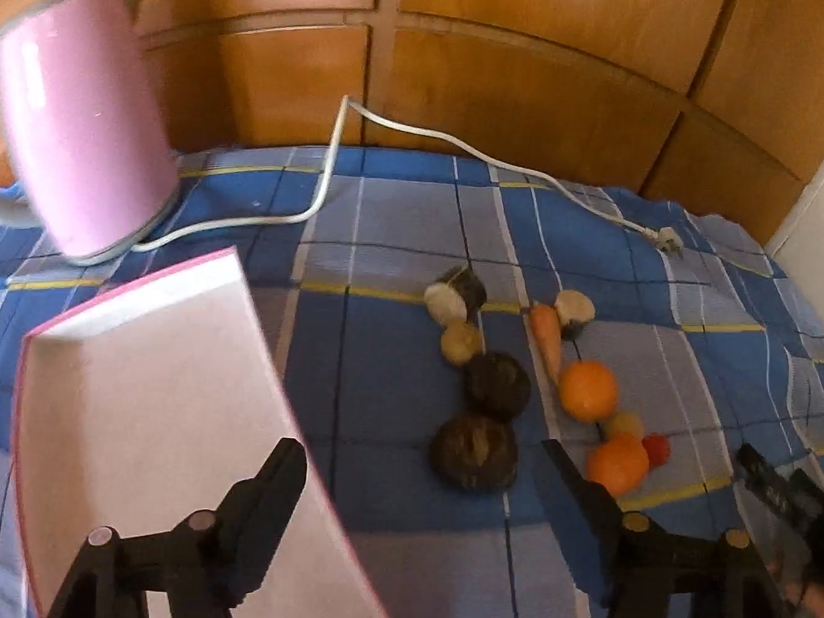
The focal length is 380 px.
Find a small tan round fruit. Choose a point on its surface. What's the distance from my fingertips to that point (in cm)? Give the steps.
Where the fingertips would meet: pixel (418, 440), depth: about 13.1 cm
Small tan round fruit: pixel (461, 340), depth: about 23.9 cm
Forward = object depth - fingertip depth = 23.9 - 13.1 = 10.8 cm
Right of the fingertips: about 2.7 cm
Down from the fingertips: about -3.5 cm
Total distance = sqrt(forward^2 + right^2 + down^2) = sqrt(10.8^2 + 2.7^2 + (-3.5)^2) = 11.7 cm
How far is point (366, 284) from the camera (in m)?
0.27
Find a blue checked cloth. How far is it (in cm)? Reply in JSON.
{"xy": [713, 346], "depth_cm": 30.9}
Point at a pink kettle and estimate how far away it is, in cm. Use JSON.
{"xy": [110, 183], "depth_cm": 21.3}
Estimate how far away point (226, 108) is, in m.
0.34
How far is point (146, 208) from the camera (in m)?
0.26
